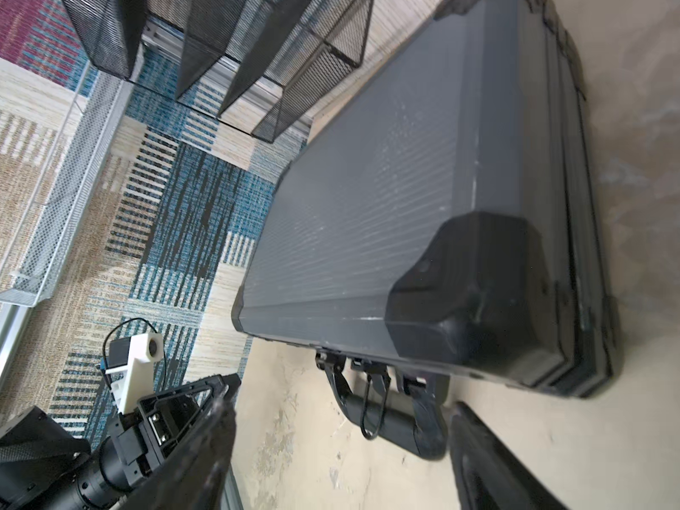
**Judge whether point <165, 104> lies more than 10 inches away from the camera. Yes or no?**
yes

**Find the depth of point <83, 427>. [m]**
The camera is 0.548 metres from point <83, 427>.

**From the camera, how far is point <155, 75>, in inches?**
23.0 inches from the camera.

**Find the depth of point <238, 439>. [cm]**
Somewhere near 55.4 centimetres.

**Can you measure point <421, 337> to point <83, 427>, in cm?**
Estimated: 73.8 centimetres.

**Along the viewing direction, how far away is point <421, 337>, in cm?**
The camera is 10.1 centimetres from point <421, 337>.

